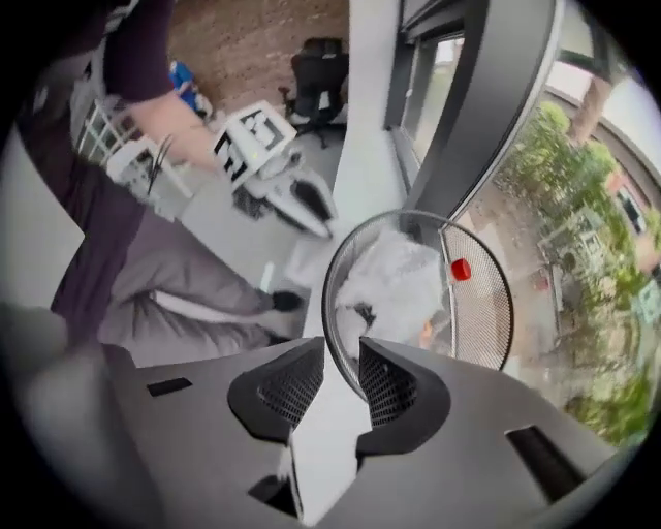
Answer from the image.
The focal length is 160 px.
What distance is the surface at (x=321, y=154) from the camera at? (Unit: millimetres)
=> Approximately 1349 millimetres.
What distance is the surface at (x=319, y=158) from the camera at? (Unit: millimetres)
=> Approximately 1319 millimetres.
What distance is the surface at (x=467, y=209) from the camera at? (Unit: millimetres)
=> Approximately 318 millimetres.
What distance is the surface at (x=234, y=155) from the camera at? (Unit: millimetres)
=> Approximately 136 millimetres.
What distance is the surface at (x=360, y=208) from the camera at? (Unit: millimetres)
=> Approximately 504 millimetres.
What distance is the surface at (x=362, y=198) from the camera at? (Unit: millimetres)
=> Approximately 523 millimetres.
